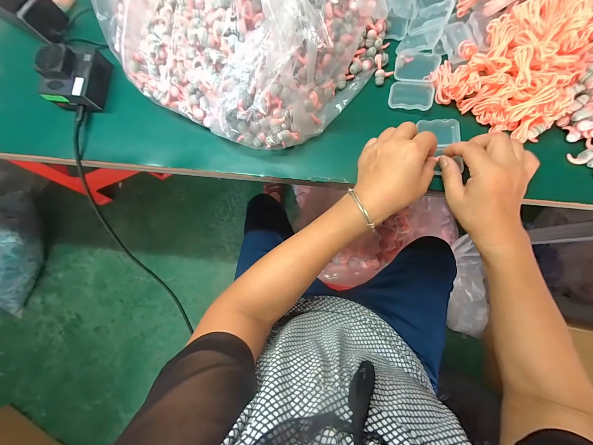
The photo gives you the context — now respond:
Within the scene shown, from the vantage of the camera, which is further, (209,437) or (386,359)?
(386,359)

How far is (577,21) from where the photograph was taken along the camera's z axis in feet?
0.888

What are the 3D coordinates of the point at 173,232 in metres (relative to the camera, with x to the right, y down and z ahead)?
(-0.508, 0.040, 1.030)

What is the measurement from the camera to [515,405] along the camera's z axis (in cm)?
27.6

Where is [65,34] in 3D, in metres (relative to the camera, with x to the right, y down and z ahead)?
(-0.327, -0.266, 0.353)

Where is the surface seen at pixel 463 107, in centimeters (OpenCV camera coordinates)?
(22.5, -15.5, 33.5)

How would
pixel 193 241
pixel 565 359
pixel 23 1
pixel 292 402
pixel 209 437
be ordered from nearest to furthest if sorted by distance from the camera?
pixel 209 437
pixel 292 402
pixel 565 359
pixel 23 1
pixel 193 241

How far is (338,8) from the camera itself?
0.313 m

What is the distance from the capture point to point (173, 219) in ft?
3.413

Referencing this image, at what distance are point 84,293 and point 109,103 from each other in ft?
3.347

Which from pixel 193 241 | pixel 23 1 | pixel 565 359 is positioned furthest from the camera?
pixel 193 241

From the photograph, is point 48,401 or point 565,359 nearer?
point 565,359

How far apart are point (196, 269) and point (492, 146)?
987 mm

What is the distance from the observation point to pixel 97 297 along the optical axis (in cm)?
104.1

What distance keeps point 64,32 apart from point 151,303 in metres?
0.944

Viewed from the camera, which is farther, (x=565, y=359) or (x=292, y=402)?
(x=565, y=359)

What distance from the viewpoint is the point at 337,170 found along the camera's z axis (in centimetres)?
35.6

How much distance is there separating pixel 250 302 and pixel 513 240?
0.289m

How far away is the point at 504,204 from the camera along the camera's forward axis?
264 mm

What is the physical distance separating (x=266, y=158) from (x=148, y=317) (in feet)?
3.344

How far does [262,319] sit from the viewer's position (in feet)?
0.925

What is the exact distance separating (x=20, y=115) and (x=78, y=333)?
985 mm

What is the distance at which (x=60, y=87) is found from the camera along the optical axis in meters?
0.328
